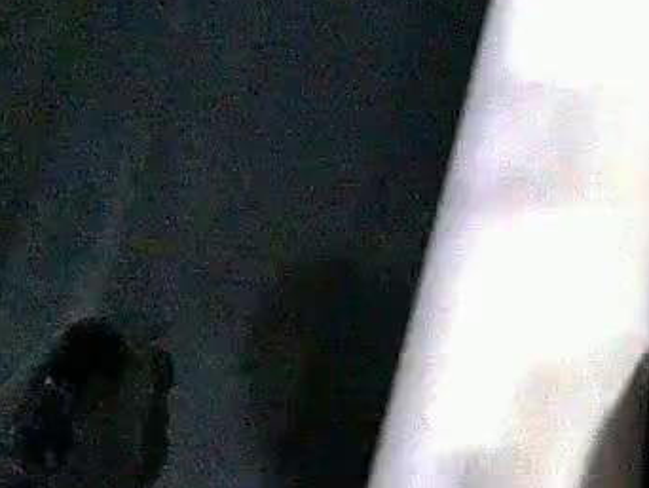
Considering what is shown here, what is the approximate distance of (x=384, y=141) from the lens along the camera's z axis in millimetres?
177

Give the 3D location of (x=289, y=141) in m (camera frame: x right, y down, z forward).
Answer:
(-0.008, -0.024, 0.179)

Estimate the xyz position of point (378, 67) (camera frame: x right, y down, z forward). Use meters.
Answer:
(0.013, -0.043, 0.187)

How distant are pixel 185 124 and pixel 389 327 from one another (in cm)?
7.0

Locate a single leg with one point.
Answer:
(513, 312)

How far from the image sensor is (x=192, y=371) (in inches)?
6.14

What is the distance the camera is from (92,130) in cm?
18.2

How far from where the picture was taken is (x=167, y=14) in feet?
0.64

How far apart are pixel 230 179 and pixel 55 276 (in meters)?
0.04

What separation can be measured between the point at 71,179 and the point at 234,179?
0.04 metres

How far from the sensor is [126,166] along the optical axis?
0.18 m

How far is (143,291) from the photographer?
0.538ft

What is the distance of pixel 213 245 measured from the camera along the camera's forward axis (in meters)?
0.17

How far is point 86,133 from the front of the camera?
182 mm

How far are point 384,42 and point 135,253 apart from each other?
3.15 inches
